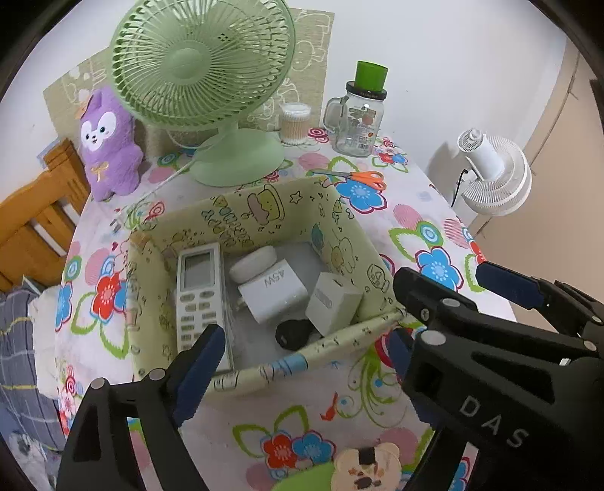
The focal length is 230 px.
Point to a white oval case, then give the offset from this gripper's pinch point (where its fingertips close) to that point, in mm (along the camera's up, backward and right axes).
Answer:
(253, 263), offset (36, -90, -49)

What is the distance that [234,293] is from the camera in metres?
0.229

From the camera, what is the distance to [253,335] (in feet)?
0.724

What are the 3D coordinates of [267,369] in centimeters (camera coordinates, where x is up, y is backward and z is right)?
(-6.0, -12.2, -2.1)

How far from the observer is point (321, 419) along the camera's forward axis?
0.618 ft

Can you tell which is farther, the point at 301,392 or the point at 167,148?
the point at 167,148

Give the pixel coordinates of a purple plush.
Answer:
[108,144]

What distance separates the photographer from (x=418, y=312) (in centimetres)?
8.7

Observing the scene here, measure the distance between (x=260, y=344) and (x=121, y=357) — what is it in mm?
176

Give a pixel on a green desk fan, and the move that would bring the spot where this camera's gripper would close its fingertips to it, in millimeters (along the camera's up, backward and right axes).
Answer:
(204, 83), offset (218, -35, -102)

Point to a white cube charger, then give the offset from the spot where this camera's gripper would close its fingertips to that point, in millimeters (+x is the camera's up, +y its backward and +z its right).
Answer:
(334, 304), offset (1, -60, 25)

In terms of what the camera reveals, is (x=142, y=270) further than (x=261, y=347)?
No

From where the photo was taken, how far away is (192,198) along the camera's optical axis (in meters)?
0.322

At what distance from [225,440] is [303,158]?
43.1 centimetres

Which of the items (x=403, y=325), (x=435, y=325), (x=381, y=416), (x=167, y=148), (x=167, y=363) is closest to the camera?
(x=435, y=325)

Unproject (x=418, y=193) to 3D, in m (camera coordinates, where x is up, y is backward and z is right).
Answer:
(0.127, -0.369, 0.206)

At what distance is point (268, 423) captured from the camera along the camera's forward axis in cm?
18.3

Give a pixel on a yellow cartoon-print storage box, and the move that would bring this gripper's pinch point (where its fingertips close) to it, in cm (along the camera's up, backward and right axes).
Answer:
[242,223], offset (7.5, -9.0, -6.1)

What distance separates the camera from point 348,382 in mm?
209

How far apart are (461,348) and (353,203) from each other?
0.309 m

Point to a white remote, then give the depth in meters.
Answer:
[198,298], 0.183 meters

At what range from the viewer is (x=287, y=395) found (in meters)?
0.199

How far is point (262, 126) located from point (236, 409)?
50.3cm
